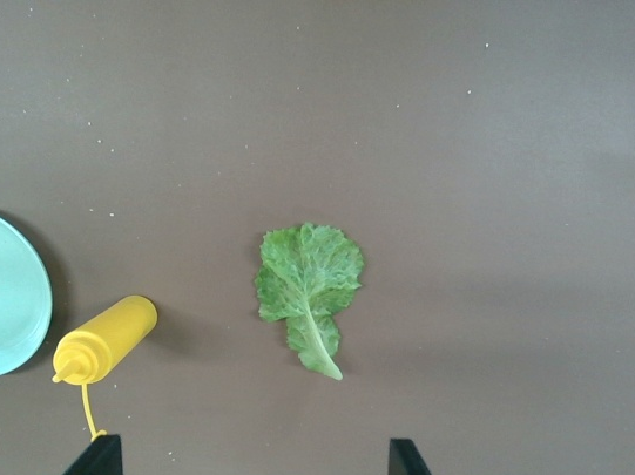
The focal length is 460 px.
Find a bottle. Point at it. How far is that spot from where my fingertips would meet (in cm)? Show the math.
Where the fingertips would meet: at (259, 448), depth ~ 16.4 cm
Bottle: at (89, 351), depth ~ 37.0 cm
Ahead = object depth - fingertip depth = 37.0 - 16.4 = 20.6 cm
Right of the fingertips ~ -15.2 cm
Down from the fingertips ~ -0.4 cm
Distance = sqrt(ahead**2 + right**2 + down**2) = sqrt(20.6**2 + (-15.2)**2 + (-0.4)**2) = 25.6 cm
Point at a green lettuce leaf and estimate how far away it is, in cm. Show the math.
Location: (305, 280)
Edges: (294, 350), (319, 225)
Span in the image = sqrt((319 - 294)**2 + (350 - 225)**2) = 127 px
Actual span ~ 14.0 cm
Distance = focal length * actual span / span in the image = 460 * 14.0 / 127 = 50.7 cm
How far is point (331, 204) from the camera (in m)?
0.486
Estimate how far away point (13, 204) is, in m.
0.494
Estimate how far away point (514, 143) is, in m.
0.468
